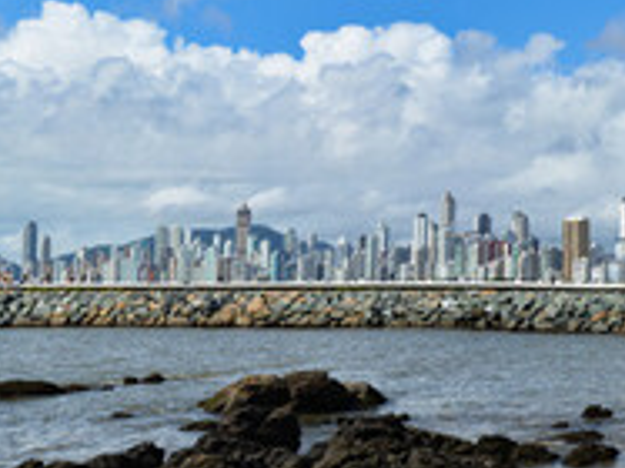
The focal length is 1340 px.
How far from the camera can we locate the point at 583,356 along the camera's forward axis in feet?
196

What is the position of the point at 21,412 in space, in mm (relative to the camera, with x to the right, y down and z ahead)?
(-7688, 4713, 35455)

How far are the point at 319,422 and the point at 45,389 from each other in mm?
12242

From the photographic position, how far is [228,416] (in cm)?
2988

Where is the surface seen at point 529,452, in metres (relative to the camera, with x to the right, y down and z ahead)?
(3.94, 3.98, 24.77)

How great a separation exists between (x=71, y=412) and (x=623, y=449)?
15.3 m

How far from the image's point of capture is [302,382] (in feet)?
112

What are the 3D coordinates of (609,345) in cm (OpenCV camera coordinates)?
(1486, 558, 6799)

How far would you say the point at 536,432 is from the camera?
97.5 ft

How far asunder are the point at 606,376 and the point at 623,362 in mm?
7702

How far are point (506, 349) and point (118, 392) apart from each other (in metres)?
29.1

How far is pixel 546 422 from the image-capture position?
31.8 metres

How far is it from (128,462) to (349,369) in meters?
32.6

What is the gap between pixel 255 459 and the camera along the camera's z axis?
20.8 metres

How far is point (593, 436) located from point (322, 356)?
3586 centimetres

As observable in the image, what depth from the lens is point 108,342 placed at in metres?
77.5

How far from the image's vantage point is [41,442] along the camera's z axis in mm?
28930

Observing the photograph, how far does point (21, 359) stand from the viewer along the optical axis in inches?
2407
